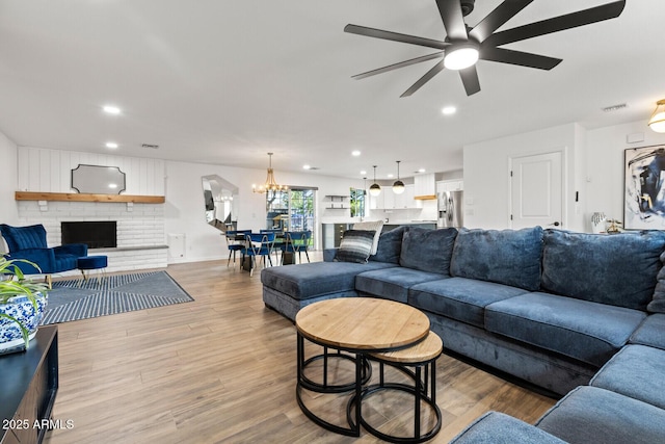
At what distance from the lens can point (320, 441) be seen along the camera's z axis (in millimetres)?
1459

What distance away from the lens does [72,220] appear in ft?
20.0

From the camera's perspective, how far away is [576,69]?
2820 millimetres

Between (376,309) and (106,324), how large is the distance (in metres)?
2.84

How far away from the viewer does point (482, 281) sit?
265 cm

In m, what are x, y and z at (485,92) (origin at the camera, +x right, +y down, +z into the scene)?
(1.69, -1.44, 3.34)

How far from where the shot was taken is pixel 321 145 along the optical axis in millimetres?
5633

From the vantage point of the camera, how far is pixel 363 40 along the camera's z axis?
7.50 feet

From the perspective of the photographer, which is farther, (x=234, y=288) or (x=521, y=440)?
(x=234, y=288)

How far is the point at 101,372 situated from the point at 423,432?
85.8 inches

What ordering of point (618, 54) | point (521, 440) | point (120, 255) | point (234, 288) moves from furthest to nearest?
point (120, 255) > point (234, 288) > point (618, 54) > point (521, 440)

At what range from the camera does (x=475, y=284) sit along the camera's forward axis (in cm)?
252

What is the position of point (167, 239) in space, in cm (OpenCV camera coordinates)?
(-391, 42, 716)

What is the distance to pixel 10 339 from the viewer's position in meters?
1.23

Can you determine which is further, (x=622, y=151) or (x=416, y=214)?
(x=416, y=214)

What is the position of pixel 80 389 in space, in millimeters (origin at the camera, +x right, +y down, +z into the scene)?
(-1602, 1064, 1918)

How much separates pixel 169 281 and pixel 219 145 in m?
2.55

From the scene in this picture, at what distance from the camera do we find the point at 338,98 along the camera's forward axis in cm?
343

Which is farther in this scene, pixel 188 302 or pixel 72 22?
pixel 188 302

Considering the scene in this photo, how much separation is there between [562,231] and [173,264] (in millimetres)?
7255

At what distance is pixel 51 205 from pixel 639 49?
8800 mm

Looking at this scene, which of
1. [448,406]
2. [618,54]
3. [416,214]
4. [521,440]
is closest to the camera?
[521,440]

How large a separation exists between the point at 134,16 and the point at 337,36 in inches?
54.2
